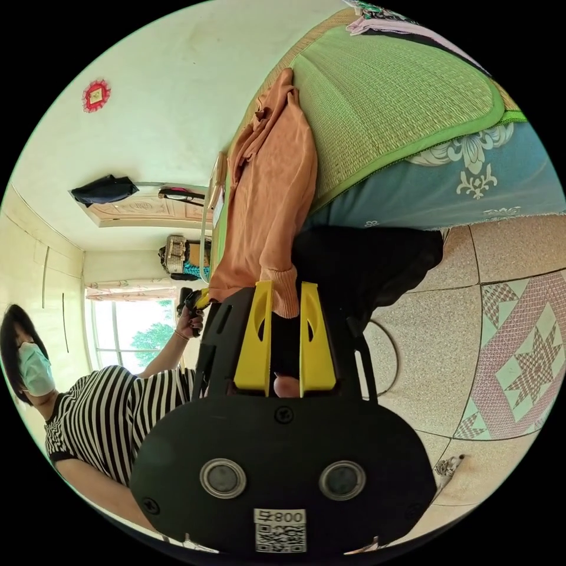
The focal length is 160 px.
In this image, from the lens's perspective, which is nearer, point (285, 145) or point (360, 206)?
point (360, 206)

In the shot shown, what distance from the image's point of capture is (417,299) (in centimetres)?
53.4

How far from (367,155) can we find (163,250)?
120.42 inches

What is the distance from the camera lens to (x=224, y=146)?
2.958 ft

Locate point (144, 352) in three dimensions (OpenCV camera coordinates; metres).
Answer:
(-2.910, 1.368, 2.495)

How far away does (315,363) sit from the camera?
6.7cm

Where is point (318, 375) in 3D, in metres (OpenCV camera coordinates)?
(0.014, 0.037, 0.062)

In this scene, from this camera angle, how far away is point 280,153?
31.6 centimetres

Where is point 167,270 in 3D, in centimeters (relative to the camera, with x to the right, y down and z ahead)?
(-197.0, -25.9, 235.6)

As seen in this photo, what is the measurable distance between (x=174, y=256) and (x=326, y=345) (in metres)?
2.751

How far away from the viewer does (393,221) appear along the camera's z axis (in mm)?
206

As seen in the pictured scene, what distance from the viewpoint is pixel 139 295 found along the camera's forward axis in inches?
92.65

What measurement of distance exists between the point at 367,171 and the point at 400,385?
83.0cm

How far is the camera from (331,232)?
0.754ft

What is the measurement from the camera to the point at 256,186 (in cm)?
42.3

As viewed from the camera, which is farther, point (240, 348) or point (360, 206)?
point (360, 206)

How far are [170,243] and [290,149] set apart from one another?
2.606 metres

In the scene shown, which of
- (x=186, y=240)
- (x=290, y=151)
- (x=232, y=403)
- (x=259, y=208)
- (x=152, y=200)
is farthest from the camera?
(x=186, y=240)

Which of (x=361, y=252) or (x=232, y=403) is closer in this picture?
(x=232, y=403)

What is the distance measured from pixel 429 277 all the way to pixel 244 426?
2.394ft

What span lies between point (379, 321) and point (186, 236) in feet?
9.171

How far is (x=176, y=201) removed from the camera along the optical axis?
58.66 inches

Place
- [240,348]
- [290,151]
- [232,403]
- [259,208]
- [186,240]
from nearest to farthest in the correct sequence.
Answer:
[232,403]
[240,348]
[290,151]
[259,208]
[186,240]
